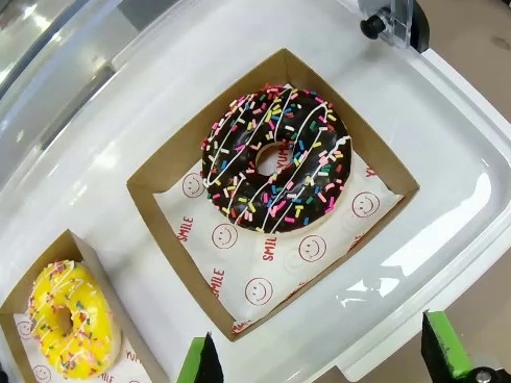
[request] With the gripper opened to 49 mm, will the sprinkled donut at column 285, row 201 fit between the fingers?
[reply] no
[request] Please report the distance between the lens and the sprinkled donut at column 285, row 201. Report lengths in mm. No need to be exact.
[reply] roughly 211 mm
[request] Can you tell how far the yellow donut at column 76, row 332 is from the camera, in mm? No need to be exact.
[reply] roughly 226 mm
